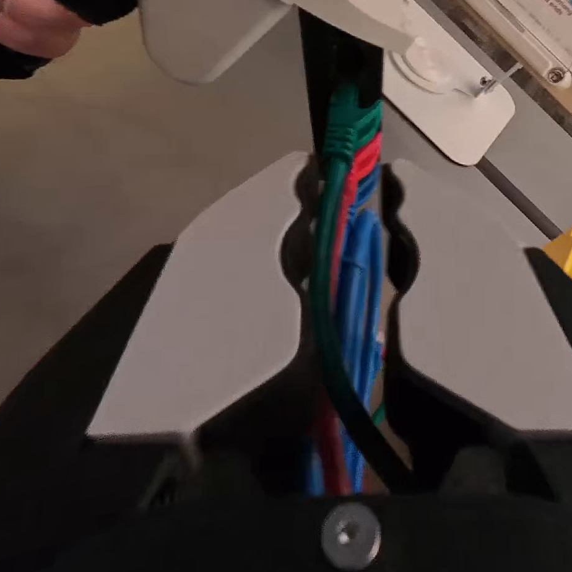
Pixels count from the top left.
**Question:** Is it more than 30 cm from the camera to the switch at (342, 57)? (yes/no)
**Answer:** No.

**Question:** What is the distance between the spot at pixel (59, 144) and the switch at (342, 57), measured point to point? Tell me briefly.
**Answer:** Roughly 25.8 cm in a straight line.

**Question:** the spot at pixel (550, 209) vs the spot at pixel (29, 350), which is further away
Answer in a sentence.
**Answer:** The spot at pixel (550, 209) is farther.

